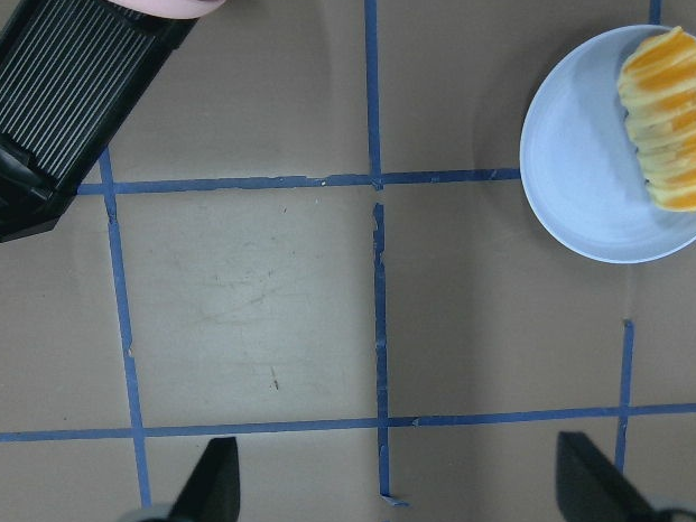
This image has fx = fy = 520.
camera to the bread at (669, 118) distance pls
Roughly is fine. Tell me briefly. The z-distance from the camera to the bread at (669, 118) is 0.41 metres.
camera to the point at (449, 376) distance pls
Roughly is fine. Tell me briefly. The z-distance from the camera to the point at (449, 376) is 0.50 metres.
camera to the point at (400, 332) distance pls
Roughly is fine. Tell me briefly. The z-distance from the camera to the point at (400, 332) is 0.50 metres.
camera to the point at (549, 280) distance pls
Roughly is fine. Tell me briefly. The z-distance from the camera to the point at (549, 280) is 0.49 metres.
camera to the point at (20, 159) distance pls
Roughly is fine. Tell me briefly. The z-distance from the camera to the point at (20, 159) is 0.44 metres.
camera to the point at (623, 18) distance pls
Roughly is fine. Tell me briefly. The z-distance from the camera to the point at (623, 18) is 0.44 metres.
